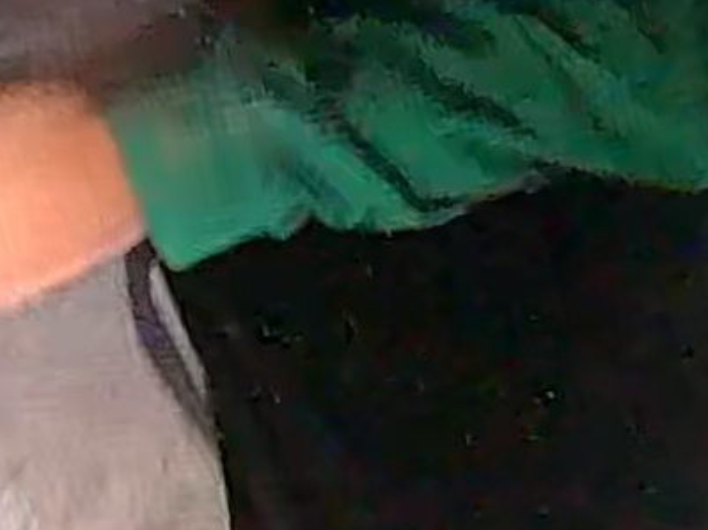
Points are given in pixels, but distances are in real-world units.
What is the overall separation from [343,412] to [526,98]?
110mm

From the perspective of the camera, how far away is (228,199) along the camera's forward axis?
398 millimetres

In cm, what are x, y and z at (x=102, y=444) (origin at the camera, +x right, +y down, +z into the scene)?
(-14.7, 10.4, 76.8)

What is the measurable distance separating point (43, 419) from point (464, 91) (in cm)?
45.1

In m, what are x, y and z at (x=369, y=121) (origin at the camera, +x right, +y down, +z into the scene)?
(0.005, -0.044, 0.399)

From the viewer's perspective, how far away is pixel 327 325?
0.40 meters

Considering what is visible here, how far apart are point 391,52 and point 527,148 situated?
5.1 centimetres

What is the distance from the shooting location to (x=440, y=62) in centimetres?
40.2

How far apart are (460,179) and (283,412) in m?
0.09

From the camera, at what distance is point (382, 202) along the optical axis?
0.40 metres

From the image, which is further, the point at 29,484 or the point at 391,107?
the point at 29,484

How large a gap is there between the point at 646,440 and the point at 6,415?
1.594ft

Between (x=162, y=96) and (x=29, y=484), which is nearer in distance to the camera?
(x=162, y=96)

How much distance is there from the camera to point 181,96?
396 mm

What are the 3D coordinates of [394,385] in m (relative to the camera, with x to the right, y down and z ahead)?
(0.012, 0.036, 0.396)

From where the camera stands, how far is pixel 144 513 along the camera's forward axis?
75.9 cm

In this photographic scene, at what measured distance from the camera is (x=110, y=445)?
0.77 meters

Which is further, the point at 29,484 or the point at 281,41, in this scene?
the point at 29,484

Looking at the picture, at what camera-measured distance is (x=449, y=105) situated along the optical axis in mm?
402

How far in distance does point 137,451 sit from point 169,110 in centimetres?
40.8

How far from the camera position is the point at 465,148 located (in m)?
0.40
